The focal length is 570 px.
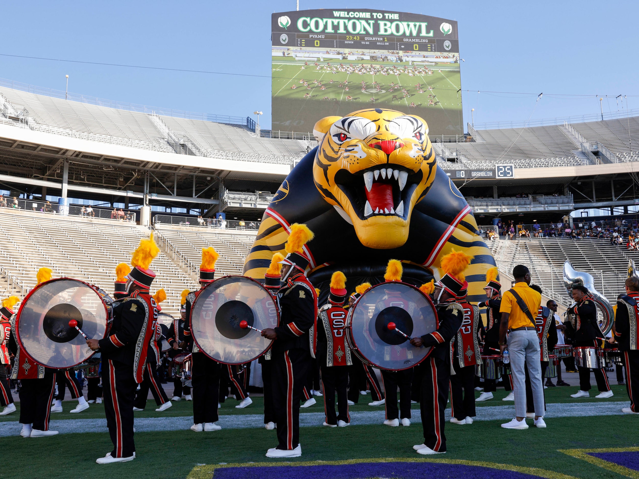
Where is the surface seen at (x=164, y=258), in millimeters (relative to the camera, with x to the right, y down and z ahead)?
(-5935, 730, 21961)

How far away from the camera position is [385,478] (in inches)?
117

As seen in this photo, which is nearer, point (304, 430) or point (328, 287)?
point (304, 430)

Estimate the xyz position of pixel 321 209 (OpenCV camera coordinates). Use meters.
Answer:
(0.03, -0.40, 7.46)

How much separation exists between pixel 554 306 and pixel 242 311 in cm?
636

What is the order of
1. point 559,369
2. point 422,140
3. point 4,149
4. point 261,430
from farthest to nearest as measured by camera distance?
point 4,149, point 559,369, point 422,140, point 261,430

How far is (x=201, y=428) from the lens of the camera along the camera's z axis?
499 cm

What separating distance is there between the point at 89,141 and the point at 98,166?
2450 millimetres

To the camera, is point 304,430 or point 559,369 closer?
point 304,430

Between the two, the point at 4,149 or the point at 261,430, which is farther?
the point at 4,149

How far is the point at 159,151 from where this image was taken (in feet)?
88.2

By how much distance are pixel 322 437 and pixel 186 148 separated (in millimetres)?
25378

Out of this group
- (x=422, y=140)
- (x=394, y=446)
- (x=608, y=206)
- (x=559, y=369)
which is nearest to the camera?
(x=394, y=446)

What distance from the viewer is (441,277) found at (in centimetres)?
723

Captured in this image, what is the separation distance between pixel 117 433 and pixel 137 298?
91 cm

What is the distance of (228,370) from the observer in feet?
21.8

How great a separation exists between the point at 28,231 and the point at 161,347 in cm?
1490

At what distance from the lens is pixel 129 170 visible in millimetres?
27066

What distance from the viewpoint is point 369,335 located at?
4.13m

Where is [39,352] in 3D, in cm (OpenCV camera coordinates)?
(-203, 82, 416)

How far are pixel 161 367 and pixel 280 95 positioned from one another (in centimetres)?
2320

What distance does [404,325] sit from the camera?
4135 millimetres

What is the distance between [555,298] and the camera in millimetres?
18992
